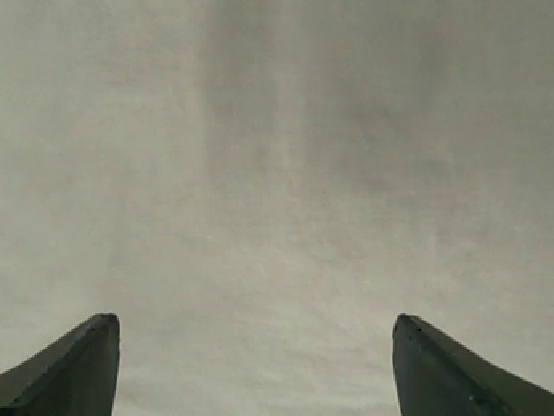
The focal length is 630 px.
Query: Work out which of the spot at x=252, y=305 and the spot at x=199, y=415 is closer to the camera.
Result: the spot at x=252, y=305
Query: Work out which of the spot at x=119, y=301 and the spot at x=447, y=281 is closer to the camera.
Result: the spot at x=447, y=281
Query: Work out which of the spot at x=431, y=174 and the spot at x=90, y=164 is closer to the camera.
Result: the spot at x=431, y=174
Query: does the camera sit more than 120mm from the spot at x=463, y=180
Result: yep
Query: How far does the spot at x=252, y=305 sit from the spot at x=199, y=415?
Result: 75mm
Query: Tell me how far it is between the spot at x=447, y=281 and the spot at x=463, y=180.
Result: 37mm
